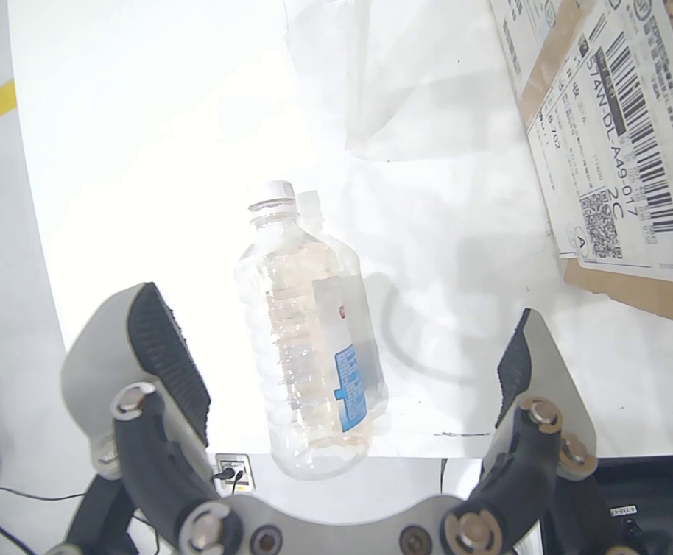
how far away is the surface at column 128, row 126 from the camera in this shot
(Unit: mm) No need to be exact. Digits only. Answer: 263
In terms of distance to the camera, which is greater: the surface at column 214, row 110 or the surface at column 19, row 344? Answer: surface at column 19, row 344
Do you think the surface at column 208, row 353 or the surface at column 451, row 101 is closer to the camera? Answer: surface at column 451, row 101
How far away does the surface at column 647, row 473 sit from the point where this was shot (mm)? No need to be exact. Digits only. Answer: 503
Along the viewing direction, how far away is the surface at column 375, row 291 (mm)? No need to be exact. Digits only. Answer: 225
